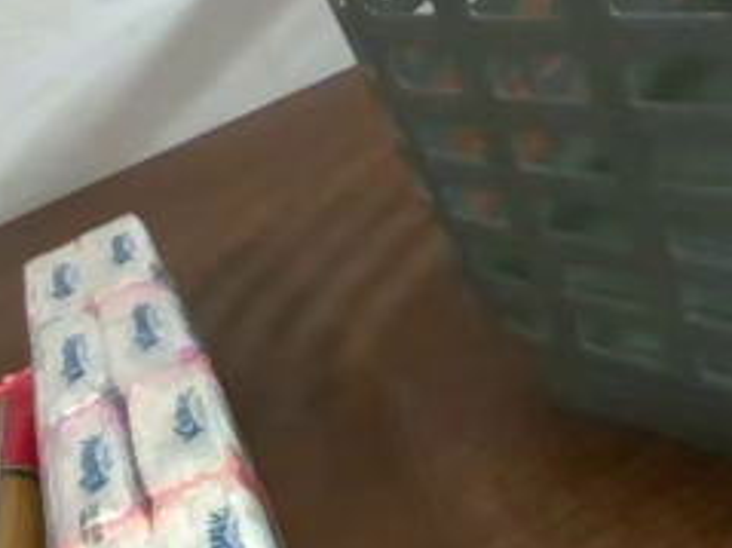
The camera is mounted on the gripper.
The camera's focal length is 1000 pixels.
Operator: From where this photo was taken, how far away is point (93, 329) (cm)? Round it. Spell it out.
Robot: thirty-four centimetres
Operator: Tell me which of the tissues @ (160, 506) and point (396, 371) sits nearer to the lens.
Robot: the tissues @ (160, 506)
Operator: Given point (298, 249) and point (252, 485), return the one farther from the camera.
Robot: point (298, 249)
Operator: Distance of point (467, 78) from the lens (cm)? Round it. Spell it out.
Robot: twenty-four centimetres
